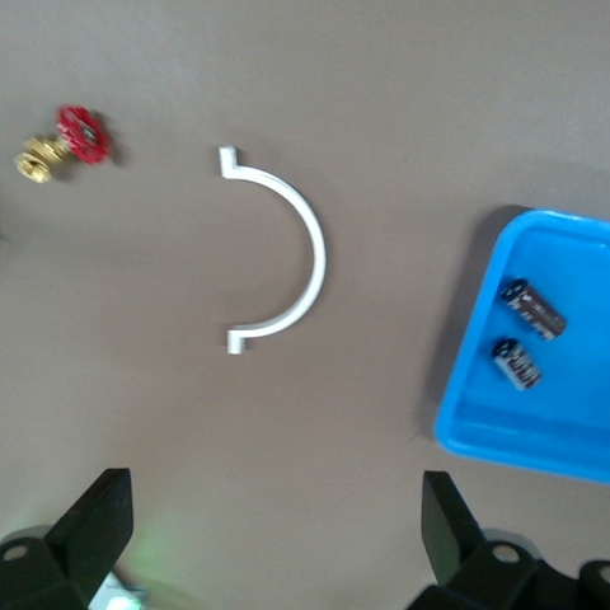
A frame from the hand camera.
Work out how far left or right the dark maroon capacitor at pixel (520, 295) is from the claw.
Right: 8.1 inches
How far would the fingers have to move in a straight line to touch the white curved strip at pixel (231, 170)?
13.1 inches
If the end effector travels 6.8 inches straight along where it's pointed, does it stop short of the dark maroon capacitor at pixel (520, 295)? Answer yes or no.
Yes
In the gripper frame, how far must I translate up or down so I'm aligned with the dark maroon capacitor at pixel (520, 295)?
Up: 2.0 inches
